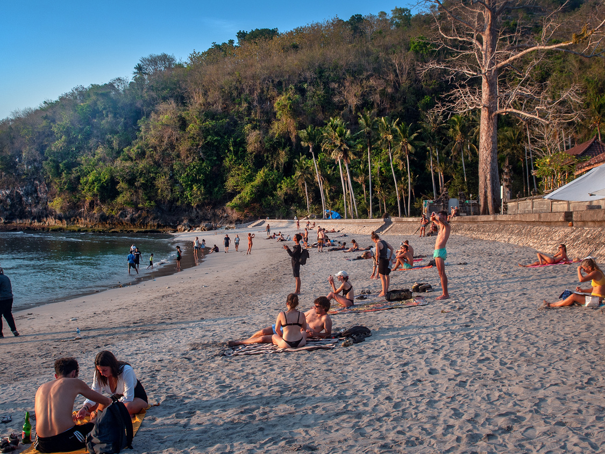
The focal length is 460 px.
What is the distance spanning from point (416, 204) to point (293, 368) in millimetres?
37701

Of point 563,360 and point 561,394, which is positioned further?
point 563,360

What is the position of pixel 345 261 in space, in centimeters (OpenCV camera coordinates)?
(160, 125, 1686)

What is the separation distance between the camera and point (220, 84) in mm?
57890

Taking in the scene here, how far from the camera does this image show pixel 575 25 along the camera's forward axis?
16.8 meters

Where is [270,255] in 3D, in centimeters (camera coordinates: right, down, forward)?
(-163, 143, 2402)

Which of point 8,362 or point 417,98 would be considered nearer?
point 8,362

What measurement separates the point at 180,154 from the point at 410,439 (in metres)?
54.6

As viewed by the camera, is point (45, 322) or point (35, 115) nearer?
point (45, 322)

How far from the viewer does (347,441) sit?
3.65 m

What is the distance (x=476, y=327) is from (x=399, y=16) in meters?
66.5

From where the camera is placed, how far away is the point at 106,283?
1855 centimetres

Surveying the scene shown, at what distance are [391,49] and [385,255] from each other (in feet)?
163

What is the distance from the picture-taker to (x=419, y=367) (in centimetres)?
514

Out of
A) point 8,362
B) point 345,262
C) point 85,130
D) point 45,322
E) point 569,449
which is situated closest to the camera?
point 569,449

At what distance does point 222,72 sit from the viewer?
58827mm

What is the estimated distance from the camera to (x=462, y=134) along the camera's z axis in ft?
128

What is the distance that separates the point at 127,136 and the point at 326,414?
6275 centimetres

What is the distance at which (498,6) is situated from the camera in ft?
54.1

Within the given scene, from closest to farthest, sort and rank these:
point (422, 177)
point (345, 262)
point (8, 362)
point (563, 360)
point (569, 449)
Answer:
1. point (569, 449)
2. point (563, 360)
3. point (8, 362)
4. point (345, 262)
5. point (422, 177)

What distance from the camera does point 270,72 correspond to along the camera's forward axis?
183 feet

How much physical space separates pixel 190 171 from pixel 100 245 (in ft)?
58.0

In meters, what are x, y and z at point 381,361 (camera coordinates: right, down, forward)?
(0.94, 1.58, 5.48)
